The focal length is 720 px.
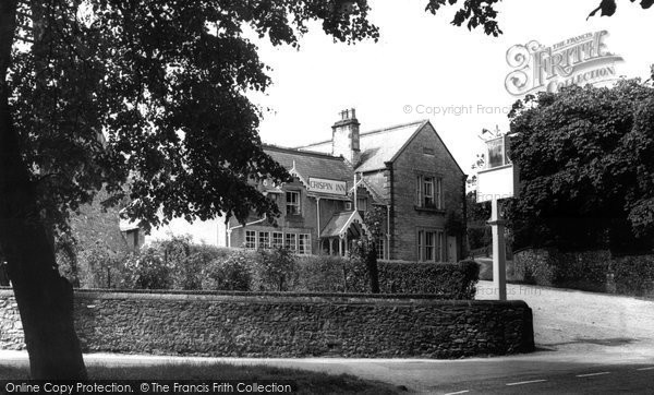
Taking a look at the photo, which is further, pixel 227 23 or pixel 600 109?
pixel 600 109

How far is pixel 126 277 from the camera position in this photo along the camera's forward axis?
77.9 feet

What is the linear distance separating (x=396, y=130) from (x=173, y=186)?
121 ft

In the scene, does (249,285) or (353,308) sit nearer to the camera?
(353,308)

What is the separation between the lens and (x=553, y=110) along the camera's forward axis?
37531 millimetres

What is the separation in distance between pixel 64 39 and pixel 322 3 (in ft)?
12.3

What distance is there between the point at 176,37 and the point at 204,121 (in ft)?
4.12

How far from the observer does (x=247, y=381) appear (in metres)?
10.6

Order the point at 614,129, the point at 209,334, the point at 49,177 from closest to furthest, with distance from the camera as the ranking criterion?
the point at 49,177 < the point at 209,334 < the point at 614,129

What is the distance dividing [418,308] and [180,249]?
9.44 metres

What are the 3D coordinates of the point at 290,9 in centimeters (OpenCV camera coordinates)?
(-55, -285, 1098)

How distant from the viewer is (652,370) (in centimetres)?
1531

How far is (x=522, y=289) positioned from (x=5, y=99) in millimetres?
30090

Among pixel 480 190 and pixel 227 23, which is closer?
pixel 227 23

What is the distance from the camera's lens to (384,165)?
43.1 meters

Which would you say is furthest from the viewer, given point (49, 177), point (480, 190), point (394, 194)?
point (394, 194)

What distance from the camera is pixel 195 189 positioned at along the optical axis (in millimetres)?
10578

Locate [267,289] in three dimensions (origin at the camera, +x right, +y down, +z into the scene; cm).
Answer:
(-199, 308, 2425)

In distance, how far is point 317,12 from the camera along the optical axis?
10328 millimetres

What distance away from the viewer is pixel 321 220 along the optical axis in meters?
39.0

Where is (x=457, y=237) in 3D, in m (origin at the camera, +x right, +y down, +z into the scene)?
(8.35, 2.55, 46.41)

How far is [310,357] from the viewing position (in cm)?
1828

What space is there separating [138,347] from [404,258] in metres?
26.3
